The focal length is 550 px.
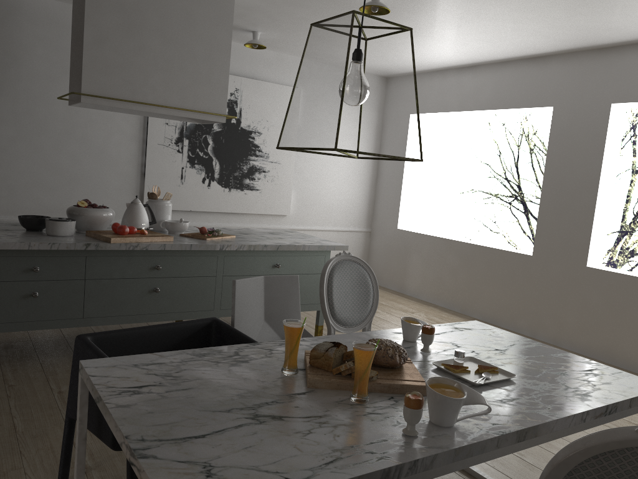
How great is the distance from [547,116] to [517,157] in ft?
1.52

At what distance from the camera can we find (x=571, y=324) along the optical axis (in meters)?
4.45

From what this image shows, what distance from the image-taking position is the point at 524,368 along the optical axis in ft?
6.56

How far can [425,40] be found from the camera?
453cm

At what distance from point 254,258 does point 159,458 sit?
2.50 meters

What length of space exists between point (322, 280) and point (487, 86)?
3357 mm

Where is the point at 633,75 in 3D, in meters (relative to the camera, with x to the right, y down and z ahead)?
(2.32, -1.20, 4.07)

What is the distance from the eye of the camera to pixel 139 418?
4.36 feet

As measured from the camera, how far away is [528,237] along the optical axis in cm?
525

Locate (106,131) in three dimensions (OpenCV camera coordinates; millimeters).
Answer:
(-1835, -927, 4766)

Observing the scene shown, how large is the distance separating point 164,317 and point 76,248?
27.4 inches

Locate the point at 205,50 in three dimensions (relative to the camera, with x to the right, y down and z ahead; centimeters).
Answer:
(-72, -120, 353)

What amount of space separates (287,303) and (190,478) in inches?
55.5

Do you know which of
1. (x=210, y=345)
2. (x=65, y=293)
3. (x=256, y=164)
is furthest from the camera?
(x=256, y=164)

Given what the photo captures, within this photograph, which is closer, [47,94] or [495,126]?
[47,94]

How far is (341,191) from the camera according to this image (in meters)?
6.23

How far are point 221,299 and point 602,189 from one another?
3.03m

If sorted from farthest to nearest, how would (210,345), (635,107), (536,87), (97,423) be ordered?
1. (536,87)
2. (635,107)
3. (210,345)
4. (97,423)

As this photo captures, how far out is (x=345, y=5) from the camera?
3.81m

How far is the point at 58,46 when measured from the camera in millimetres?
4469

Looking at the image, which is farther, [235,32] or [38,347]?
[235,32]

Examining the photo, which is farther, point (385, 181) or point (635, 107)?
point (385, 181)

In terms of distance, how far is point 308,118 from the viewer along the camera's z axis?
1519 millimetres
